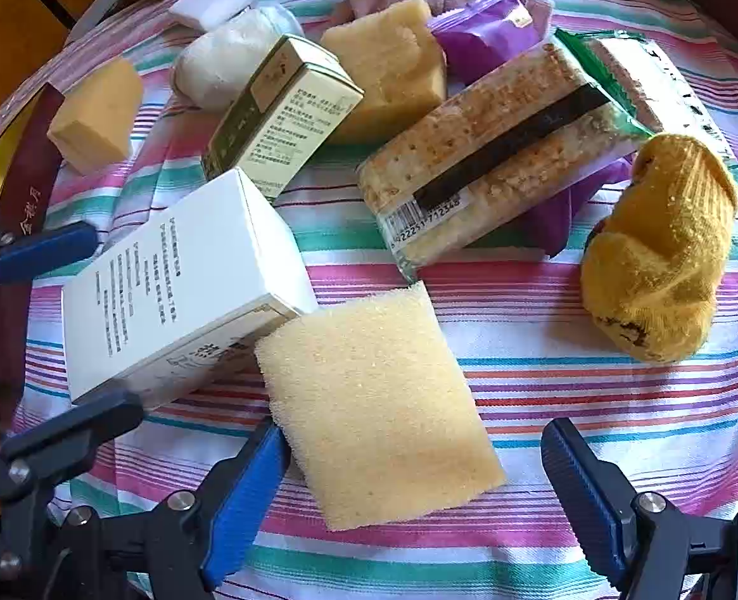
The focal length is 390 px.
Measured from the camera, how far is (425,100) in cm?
13.7

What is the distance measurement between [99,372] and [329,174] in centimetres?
12.8

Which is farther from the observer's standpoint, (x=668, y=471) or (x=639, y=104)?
(x=639, y=104)

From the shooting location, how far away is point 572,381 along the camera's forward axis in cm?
12.8

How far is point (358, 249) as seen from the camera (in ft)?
0.526

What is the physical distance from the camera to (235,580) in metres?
0.133

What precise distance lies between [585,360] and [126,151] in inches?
11.76

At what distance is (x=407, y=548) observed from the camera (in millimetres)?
124

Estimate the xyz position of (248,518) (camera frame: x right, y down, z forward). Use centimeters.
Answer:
(-3.2, 5.4, 8.4)

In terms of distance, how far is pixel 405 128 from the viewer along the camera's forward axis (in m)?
0.152

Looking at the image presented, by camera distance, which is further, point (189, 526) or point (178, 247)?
point (178, 247)

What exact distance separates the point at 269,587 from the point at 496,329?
145 millimetres

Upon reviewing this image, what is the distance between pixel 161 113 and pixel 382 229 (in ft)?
0.650

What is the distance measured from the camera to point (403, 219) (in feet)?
0.451

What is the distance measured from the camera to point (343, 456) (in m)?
0.103

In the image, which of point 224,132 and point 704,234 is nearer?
point 704,234

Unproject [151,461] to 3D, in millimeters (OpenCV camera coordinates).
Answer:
(-106, 74, 154)
